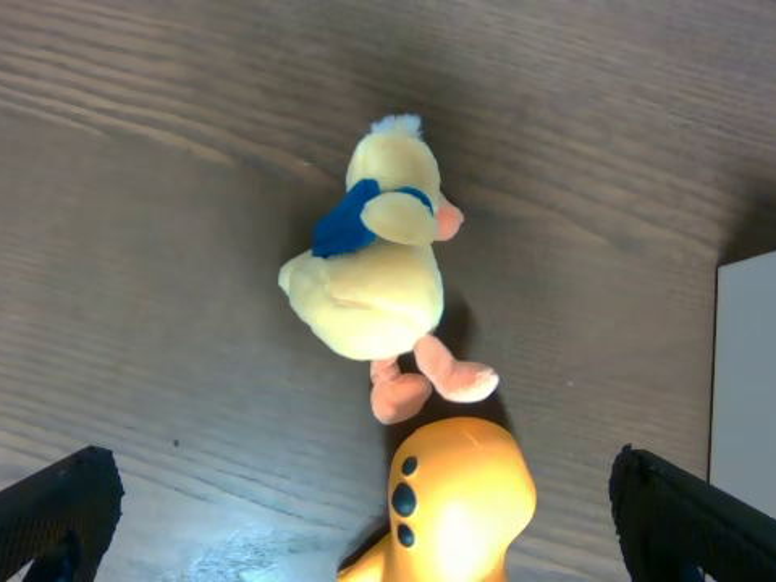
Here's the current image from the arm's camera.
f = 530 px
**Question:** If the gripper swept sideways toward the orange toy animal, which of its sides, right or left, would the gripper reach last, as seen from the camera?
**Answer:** right

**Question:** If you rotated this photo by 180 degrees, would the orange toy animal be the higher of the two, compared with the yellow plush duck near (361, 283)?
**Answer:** yes

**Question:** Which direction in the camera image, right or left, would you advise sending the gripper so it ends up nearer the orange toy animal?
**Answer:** right

